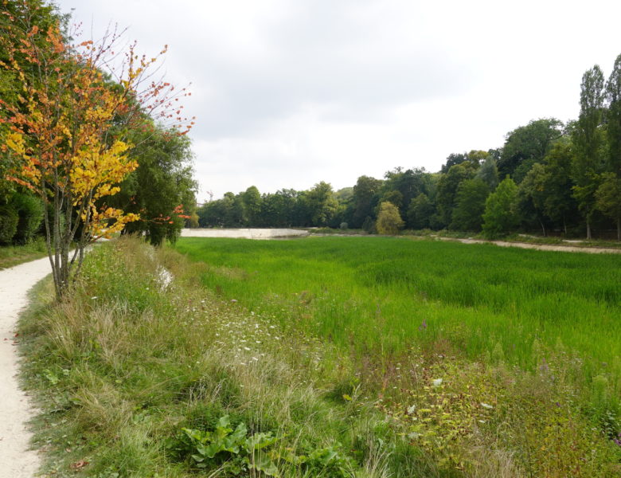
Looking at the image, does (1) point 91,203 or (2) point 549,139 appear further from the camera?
(2) point 549,139

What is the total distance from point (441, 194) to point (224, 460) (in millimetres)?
63709

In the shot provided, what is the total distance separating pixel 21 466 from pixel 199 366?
153 centimetres

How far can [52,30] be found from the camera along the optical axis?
5.07 meters

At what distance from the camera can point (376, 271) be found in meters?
13.4

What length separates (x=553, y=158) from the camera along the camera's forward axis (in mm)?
35906

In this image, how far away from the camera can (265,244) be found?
107 feet

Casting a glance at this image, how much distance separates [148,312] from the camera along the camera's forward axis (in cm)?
495

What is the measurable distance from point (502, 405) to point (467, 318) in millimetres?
3548

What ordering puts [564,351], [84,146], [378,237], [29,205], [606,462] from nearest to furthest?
1. [606,462]
2. [564,351]
3. [84,146]
4. [29,205]
5. [378,237]

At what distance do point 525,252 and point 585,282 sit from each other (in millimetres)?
11381

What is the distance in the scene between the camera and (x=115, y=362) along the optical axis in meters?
3.68

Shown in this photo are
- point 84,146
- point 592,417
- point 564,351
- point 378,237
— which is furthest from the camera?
point 378,237

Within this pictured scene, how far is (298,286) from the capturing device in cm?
1043

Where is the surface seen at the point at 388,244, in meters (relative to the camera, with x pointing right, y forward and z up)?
(7.27, 30.34, -0.55)

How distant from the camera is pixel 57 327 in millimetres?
4422

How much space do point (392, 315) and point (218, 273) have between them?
774cm

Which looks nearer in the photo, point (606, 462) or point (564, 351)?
point (606, 462)

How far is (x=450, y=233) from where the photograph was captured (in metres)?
54.6

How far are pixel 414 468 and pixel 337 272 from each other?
1169 centimetres

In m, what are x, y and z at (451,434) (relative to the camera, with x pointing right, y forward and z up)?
(1.14, 2.66, -1.59)

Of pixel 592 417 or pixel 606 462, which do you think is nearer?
pixel 606 462

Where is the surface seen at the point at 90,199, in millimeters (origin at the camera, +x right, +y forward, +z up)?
(-3534, 5258, 633)
